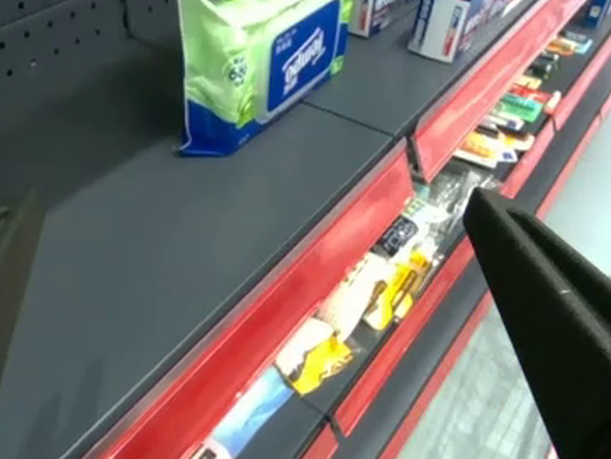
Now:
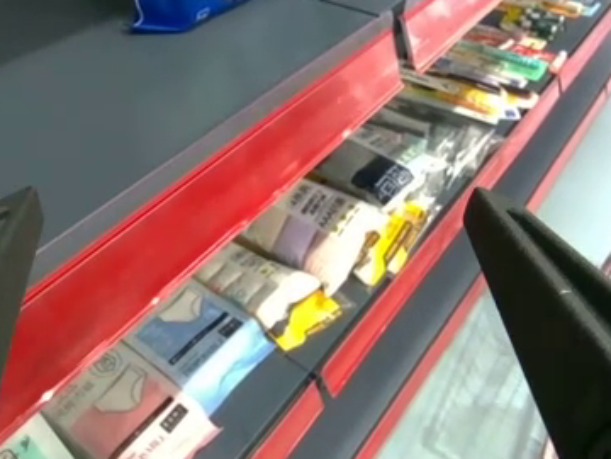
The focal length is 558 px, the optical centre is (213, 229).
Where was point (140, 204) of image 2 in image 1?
[210, 338]
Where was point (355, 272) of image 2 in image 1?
[365, 318]
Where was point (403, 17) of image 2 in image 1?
[414, 137]
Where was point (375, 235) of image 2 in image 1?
[383, 284]
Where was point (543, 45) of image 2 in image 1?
[539, 84]
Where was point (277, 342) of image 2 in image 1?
[294, 387]
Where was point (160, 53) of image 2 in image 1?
[210, 180]
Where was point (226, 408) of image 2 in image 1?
[250, 450]
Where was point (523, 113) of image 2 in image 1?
[520, 155]
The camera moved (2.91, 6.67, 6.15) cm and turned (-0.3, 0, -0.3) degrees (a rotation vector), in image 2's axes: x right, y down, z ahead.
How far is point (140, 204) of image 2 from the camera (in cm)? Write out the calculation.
In image 1: (210, 338)
Lens distortion: small
Corrected for the turn = (210, 338) rotated by (0.3, 0, 0.3) degrees = (209, 335)
Shift in y = 335 - 204 = 131 px
Pixels from centre = 335 - 229 = 106 px
Depth = (focal length · move down - pixels from centre · move ahead) / shift = (558 · 6.67 - 106 · 6.15) / 131 = (3721.86 - 651.9) / 131 = 3069.96 / 131 = 23.4 cm
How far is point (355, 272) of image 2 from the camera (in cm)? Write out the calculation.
In image 1: (365, 318)
Lens distortion: small
Corrected for the turn = (365, 318) rotated by (0.3, 0, 0.3) degrees = (364, 316)
Shift in y = 316 - 272 = 44 px
Pixels from centre = 316 - 229 = 87 px
Depth = (focal length · move down - pixels from centre · move ahead) / shift = (558 · 6.67 - 87 · 6.15) / 44 = (3721.86 - 535.05) / 44 = 3186.81 / 44 = 72.4 cm
